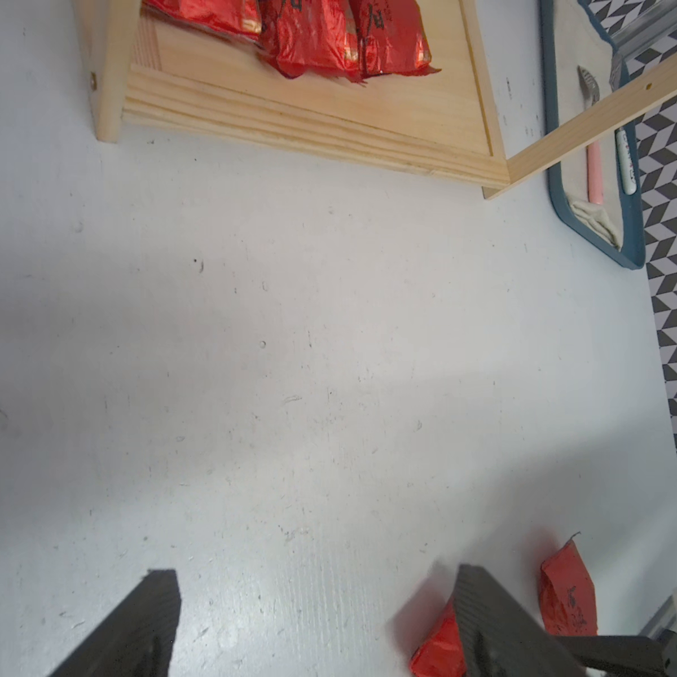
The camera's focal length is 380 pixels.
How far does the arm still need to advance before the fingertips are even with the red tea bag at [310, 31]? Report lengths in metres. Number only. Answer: 0.176
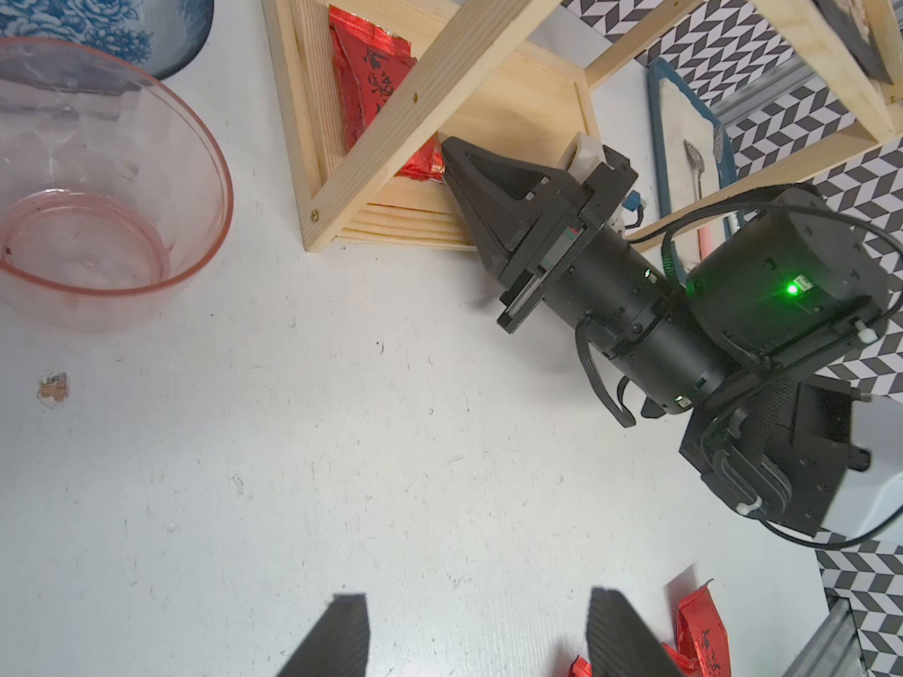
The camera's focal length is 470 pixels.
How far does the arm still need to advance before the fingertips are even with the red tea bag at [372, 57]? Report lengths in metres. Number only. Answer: 0.257
